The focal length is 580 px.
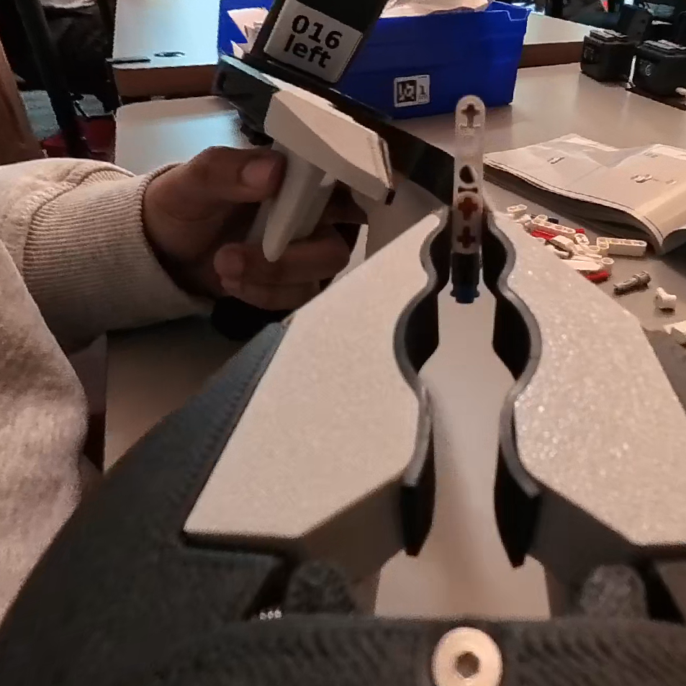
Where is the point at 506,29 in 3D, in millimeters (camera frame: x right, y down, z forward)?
(170, -332, 546)

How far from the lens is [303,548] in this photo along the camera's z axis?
2.73 inches

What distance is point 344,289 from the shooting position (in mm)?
105

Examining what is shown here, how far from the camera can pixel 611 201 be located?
0.35 m

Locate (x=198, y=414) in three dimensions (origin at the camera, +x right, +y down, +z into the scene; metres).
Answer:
(-0.018, 0.008, 0.087)

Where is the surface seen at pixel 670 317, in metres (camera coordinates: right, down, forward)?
(0.176, -0.014, 0.282)

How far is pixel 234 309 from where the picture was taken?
11.35 inches

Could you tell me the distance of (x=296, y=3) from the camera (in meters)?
0.26

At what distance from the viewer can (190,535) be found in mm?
73

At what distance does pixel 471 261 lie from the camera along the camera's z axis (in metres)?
0.13

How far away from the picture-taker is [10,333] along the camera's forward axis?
250 mm

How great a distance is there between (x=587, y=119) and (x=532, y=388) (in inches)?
23.11

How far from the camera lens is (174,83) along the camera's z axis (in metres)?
0.70
